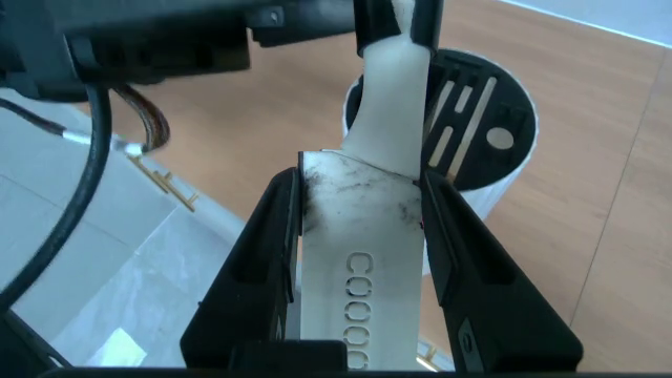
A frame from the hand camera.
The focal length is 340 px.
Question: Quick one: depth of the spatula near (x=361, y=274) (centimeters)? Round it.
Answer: 13 centimeters

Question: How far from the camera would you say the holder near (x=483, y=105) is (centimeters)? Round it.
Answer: 26 centimeters

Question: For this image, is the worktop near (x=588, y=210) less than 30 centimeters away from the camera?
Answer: no

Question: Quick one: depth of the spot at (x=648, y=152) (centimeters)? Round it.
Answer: 43 centimeters

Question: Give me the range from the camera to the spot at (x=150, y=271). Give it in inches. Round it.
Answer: 48 inches

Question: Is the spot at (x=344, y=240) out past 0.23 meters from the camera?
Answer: no

